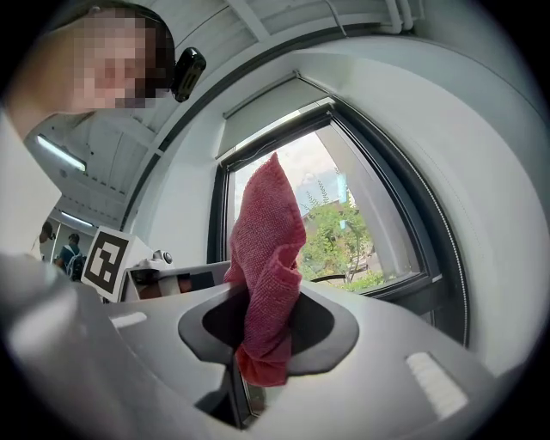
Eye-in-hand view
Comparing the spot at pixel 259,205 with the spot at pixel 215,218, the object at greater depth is the spot at pixel 215,218.
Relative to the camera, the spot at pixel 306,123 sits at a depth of 54 cm.
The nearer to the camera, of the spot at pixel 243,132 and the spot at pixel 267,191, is the spot at pixel 267,191.
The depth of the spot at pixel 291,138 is 63 cm.
